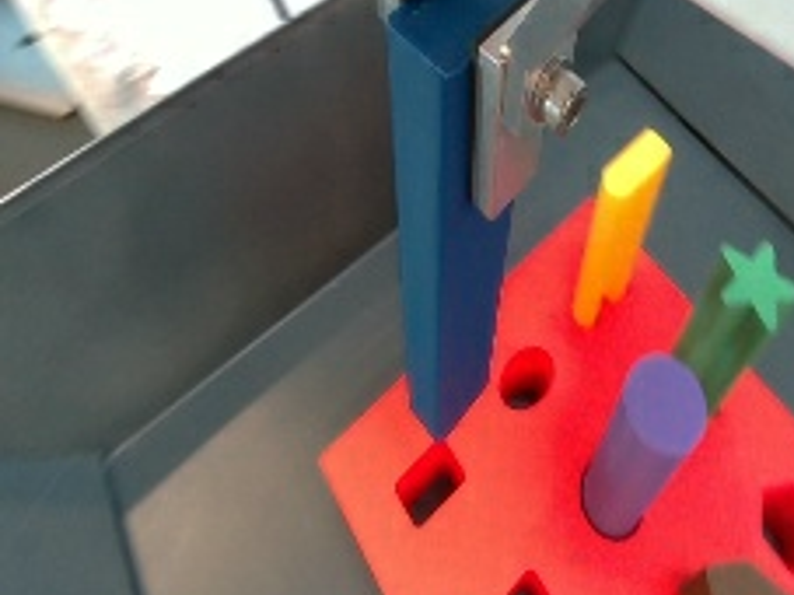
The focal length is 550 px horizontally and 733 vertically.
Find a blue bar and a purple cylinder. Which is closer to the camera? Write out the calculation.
Blue bar: at (452, 257), depth ≈ 16.4 cm
Purple cylinder: at (659, 421), depth ≈ 21.6 cm
Depths: 16.4 < 21.6
Answer: blue bar
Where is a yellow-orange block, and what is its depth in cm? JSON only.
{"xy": [631, 180], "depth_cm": 26.7}
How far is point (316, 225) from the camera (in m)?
0.40
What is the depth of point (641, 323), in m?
0.34
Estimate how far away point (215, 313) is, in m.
0.38
